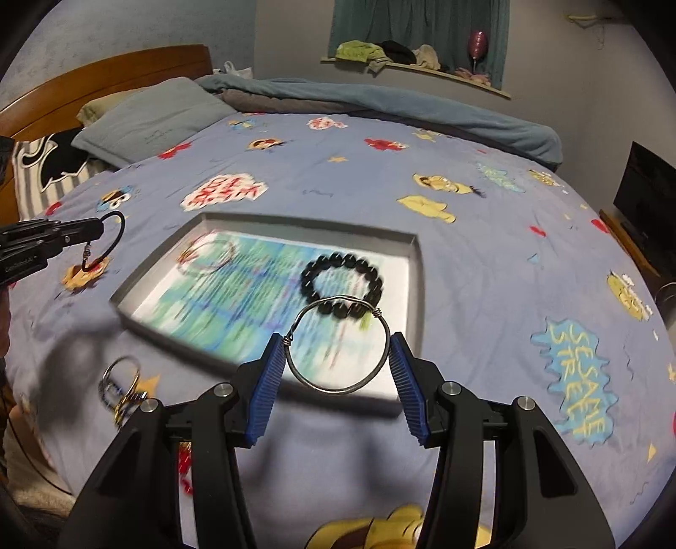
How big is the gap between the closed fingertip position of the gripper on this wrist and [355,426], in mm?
76

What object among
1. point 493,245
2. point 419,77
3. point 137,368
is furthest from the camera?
point 419,77

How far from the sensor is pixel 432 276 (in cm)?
27.7

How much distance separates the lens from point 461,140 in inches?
32.94

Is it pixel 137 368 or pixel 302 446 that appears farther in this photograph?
pixel 137 368

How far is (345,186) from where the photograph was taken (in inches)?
17.61

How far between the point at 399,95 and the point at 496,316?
1.073 meters

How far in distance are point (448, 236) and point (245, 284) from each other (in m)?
0.271

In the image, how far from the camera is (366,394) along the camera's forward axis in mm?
148

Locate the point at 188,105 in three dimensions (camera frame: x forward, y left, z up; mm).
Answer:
(814, 637, 744)

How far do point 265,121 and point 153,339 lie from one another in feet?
3.037

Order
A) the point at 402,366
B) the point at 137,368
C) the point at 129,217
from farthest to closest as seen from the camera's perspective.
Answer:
the point at 129,217
the point at 137,368
the point at 402,366

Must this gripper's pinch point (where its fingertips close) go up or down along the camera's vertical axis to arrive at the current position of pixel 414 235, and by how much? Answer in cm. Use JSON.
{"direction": "up", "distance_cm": 8.2}

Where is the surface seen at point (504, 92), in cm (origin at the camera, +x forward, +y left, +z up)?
(138.2, -139.2, 151.4)

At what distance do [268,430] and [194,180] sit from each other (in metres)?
0.517

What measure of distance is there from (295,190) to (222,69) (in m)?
1.882

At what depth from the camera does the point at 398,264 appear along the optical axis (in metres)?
0.288

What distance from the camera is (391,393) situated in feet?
0.586

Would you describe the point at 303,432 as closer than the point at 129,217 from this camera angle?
Yes

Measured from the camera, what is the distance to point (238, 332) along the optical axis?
0.726 feet

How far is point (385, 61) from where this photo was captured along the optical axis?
60.06 inches

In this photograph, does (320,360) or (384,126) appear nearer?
(320,360)

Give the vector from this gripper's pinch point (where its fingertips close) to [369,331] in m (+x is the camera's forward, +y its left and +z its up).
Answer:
(0.093, -0.029, -0.011)

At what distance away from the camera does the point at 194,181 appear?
473mm

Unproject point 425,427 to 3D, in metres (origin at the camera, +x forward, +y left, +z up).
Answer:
(0.062, -0.026, -0.043)

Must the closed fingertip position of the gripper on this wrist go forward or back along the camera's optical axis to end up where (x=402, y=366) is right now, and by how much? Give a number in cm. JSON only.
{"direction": "back", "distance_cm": 3.6}
